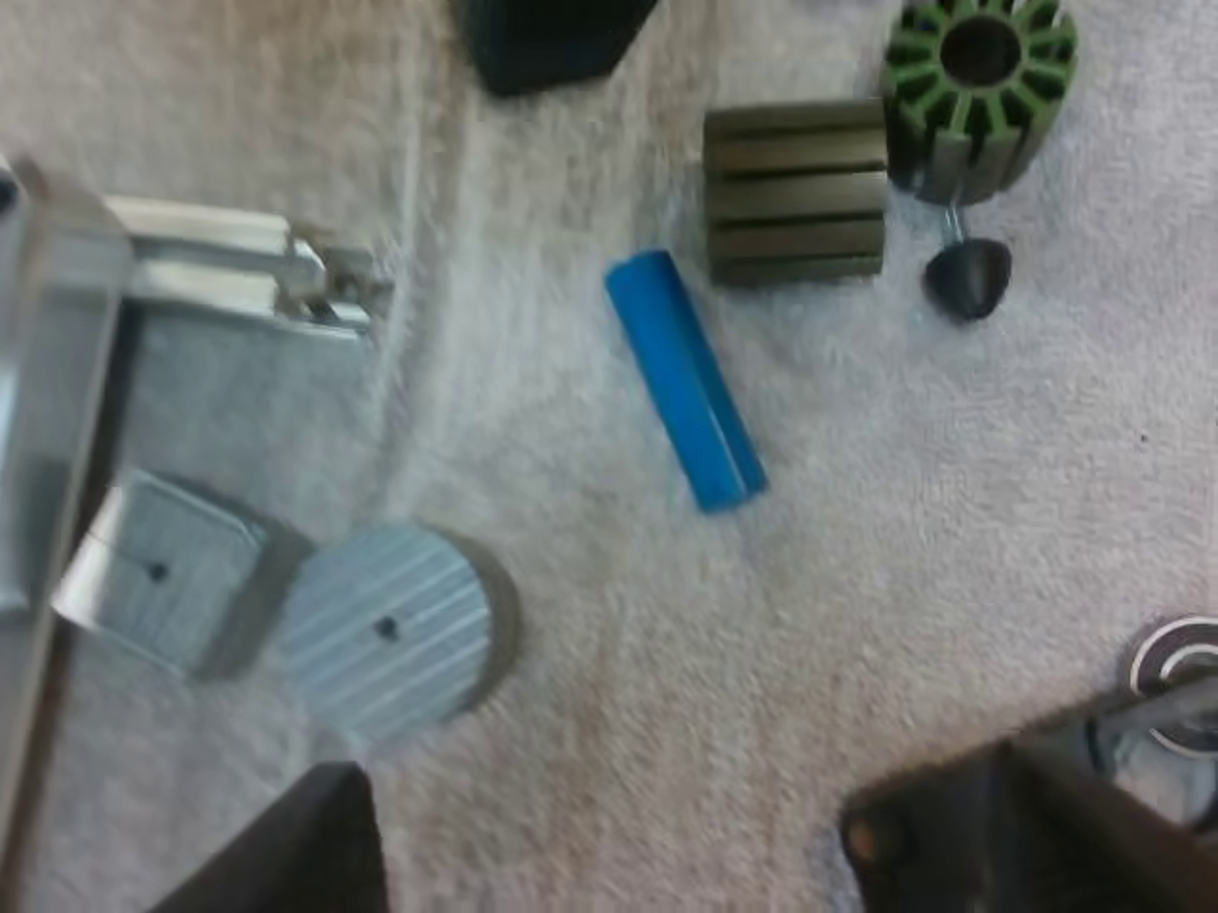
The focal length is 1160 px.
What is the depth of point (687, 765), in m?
0.28
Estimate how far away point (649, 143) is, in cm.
29.9
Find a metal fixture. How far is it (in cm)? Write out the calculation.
Pixel: (796, 172)
Edge pixels: (704, 199), (884, 186)
Apparent size = sqrt((884 - 704)^2 + (199 - 186)^2) = 180 px
True size: about 3.9 cm
Distance = focal length * true size / apparent size = 1160 * 3.9 / 180 = 25.1 cm
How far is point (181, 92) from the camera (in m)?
0.32
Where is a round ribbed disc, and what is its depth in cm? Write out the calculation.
Pixel: (387, 636)
Edge pixels: (292, 680), (483, 585)
Apparent size = sqrt((483 - 292)^2 + (680 - 585)^2) = 213 px
True size: about 4.9 cm
Distance = focal length * true size / apparent size = 1160 * 4.9 / 213 = 26.7 cm
